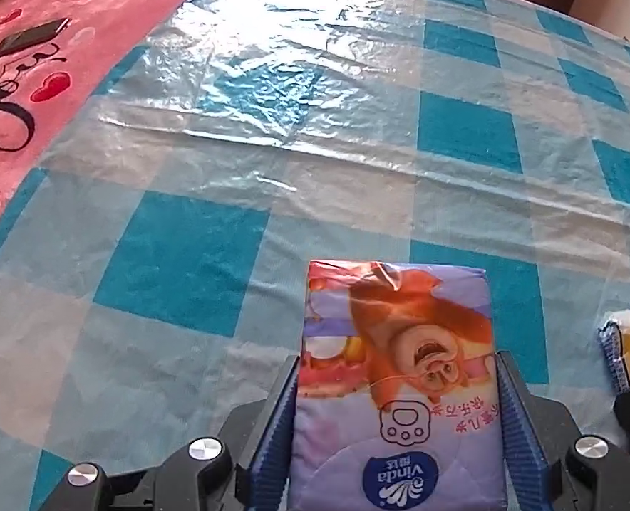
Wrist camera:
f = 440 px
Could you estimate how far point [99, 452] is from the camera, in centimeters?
11.6 cm
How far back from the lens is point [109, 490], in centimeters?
7.3 cm
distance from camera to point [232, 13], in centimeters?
27.4 cm
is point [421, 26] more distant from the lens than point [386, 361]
yes
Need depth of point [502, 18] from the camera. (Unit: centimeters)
32.0 cm
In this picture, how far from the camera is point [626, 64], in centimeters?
31.4 cm
